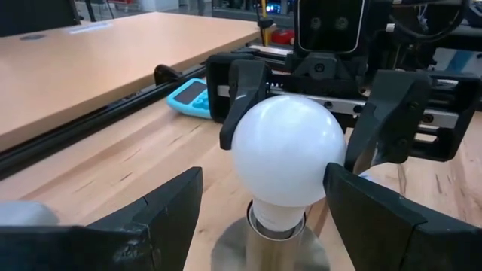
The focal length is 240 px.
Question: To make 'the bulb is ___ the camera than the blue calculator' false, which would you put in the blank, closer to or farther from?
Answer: farther from

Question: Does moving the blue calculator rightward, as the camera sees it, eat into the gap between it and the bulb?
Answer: yes

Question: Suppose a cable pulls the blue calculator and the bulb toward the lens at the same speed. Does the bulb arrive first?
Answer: yes

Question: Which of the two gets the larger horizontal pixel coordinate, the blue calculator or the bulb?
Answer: the bulb

